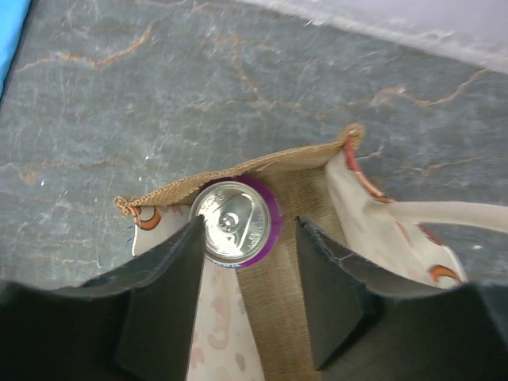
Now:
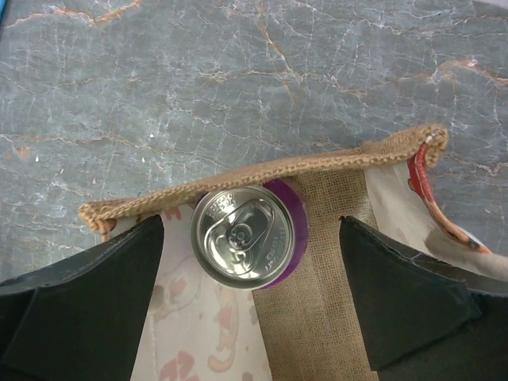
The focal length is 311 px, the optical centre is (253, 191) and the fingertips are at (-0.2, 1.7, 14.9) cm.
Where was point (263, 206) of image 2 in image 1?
[245, 199]
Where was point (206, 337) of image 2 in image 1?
[203, 317]
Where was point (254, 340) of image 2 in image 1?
[243, 328]
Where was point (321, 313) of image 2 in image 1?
[299, 300]
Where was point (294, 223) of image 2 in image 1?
[269, 212]
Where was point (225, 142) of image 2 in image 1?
[211, 160]
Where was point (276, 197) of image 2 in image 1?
[255, 191]
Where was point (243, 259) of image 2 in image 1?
[231, 241]
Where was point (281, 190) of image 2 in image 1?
[259, 187]
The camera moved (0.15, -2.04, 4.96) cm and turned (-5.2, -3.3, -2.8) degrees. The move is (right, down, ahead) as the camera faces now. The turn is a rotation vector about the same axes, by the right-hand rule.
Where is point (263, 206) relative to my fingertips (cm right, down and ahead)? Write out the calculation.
Same point in image 1: (245, 199)
Lens distortion: small
With the camera's turn undone = (245, 199) rotated by (5.2, 3.3, 2.8) degrees = (263, 171)
Disparity in y = 171 − 206 = -35 px
Pixels from centre = 171 − 191 = -20 px
Depth = (focal length × move down − pixels from centre × move ahead) / disparity = (311 × (-2.04) − (-20) × 4.96) / (-35) = (-634.44 − (-99.2)) / (-35) = -535.24 / (-35) = 15.3 cm
Right of the camera = (x − centre x) × depth / focal length = (263 − 253) × 15.3 / 311 = 0.5 cm
Down from the camera = (y − centre y) × depth / focal length = (206 − 191) × 15.3 / 311 = 0.7 cm
Offset = (right, down, depth) − fingertips = (0.5, 0.7, 15.3) − (-0.2, 1.7, 14.9) = (0.7, -1.0, 0.4) cm
Between the fingers? maybe
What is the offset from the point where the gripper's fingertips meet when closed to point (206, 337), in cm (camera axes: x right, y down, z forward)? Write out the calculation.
Same point in image 1: (203, 317)
Lens distortion: small
With the camera's turn undone = (203, 317) rotated by (5.2, 3.3, 2.8) degrees = (217, 282)
Disparity in y = 282 − 337 = -55 px
Pixels from centre = 282 − 191 = 91 px
Depth = (focal length × move down − pixels from centre × move ahead) / disparity = (311 × (-2.04) − 91 × 4.96) / (-55) = (-634.44 − 451.36) / (-55) = -1085.8 / (-55) = 19.7 cm
Right of the camera = (x − centre x) × depth / focal length = (206 − 253) × 19.7 / 311 = -3.0 cm
Down from the camera = (y − centre y) × depth / focal length = (337 − 191) × 19.7 / 311 = 9.2 cm
Offset = (right, down, depth) − fingertips = (-3.0, 9.2, 19.7) − (-0.2, 1.7, 14.9) = (-2.8, 7.5, 4.8) cm
Between the fingers? no
